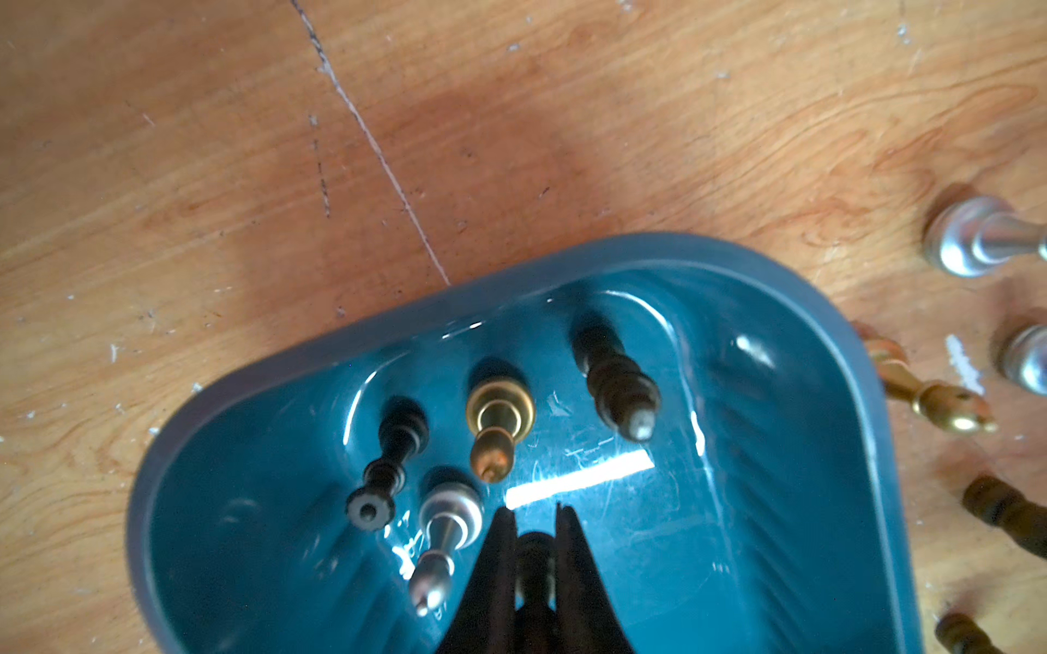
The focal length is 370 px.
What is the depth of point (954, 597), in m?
0.157
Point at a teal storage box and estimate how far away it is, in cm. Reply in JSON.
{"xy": [736, 257], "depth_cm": 6.5}
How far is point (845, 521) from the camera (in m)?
0.087
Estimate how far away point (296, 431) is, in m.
0.117
